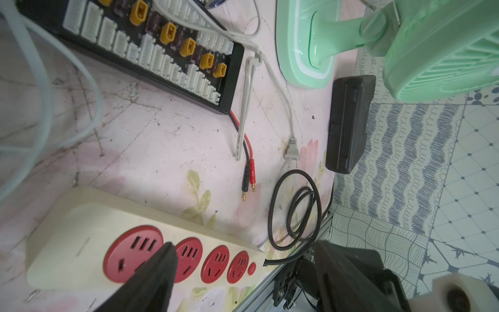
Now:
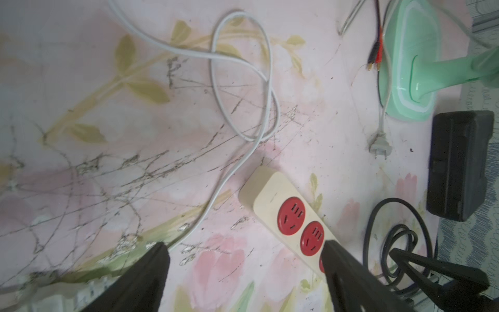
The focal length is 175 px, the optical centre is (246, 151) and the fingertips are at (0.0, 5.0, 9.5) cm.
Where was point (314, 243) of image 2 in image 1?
[188, 264]
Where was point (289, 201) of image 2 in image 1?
[126, 238]
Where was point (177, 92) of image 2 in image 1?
out of view
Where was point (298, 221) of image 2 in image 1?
[150, 254]
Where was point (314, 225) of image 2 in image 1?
[185, 245]
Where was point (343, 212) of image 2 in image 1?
[241, 199]
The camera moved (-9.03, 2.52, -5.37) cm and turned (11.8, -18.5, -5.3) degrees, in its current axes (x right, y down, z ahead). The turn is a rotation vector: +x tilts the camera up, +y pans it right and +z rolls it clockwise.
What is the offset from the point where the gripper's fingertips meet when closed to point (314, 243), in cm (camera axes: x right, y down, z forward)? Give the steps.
Match in image 1: (188, 264)
Lens distortion: small
With the camera's turn undone = (188, 264) rotated by (-11.8, 18.5, 5.3) degrees = (229, 309)
Shift in x = 229 - 314 = -85 px
Pixels from centre = 229 - 246 = -17 px
Depth = (focal length × move right - pixels from centre × move ahead) / shift = (175 × (-9.03) - (-17) × (-5.37)) / (-85) = (-1580.25 - 91.29) / (-85) = -1671.54 / (-85) = 19.7 cm
Right of the camera ≈ 7.7 cm
Down from the camera ≈ 9.6 cm
Offset = (right, down, depth) - fingertips = (7.7, 9.6, 19.7) - (0.0, 5.0, 9.5) = (7.7, 4.6, 10.2) cm
Is that point where the fingertips would close? no
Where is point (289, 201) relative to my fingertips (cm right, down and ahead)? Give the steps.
Match in image 1: (126, 238)
Lens distortion: small
With the camera's turn undone = (126, 238) rotated by (-11.8, 18.5, 5.3) degrees = (179, 260)
Shift in x = 179 - 289 = -110 px
Pixels from centre = 179 - 246 = -67 px
Depth = (focal length × move right - pixels from centre × move ahead) / shift = (175 × (-9.03) - (-67) × (-5.37)) / (-110) = (-1580.25 - 359.79) / (-110) = -1940.04 / (-110) = 17.6 cm
Right of the camera ≈ 4.4 cm
Down from the camera ≈ 4.7 cm
Offset = (right, down, depth) - fingertips = (4.4, 4.7, 17.6) - (0.0, 5.0, 9.5) = (4.4, -0.3, 8.1) cm
Is that point where the fingertips would close? no
